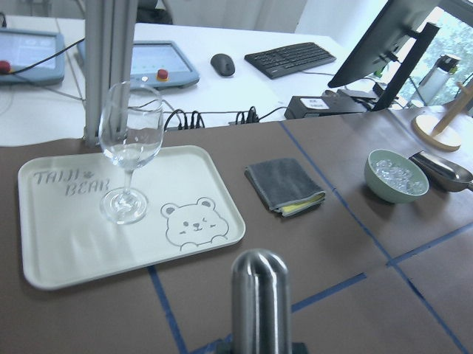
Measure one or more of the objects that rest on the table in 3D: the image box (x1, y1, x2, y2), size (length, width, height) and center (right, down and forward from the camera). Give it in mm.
- gray folded cloth: [245, 158, 325, 217], [123, 120, 20], [91, 17, 656] mm

